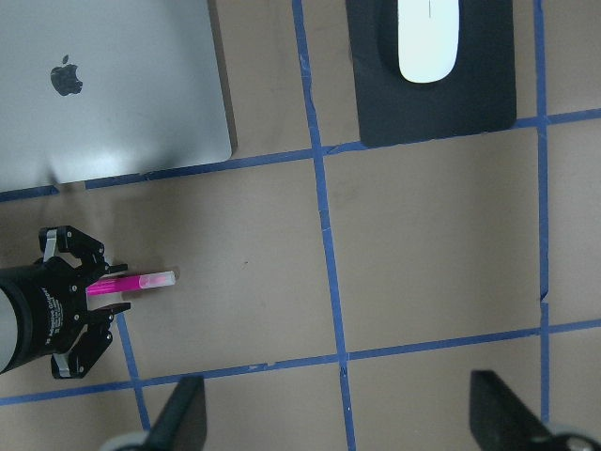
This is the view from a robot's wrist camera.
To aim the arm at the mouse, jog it 10.5 cm right and 21.9 cm up.
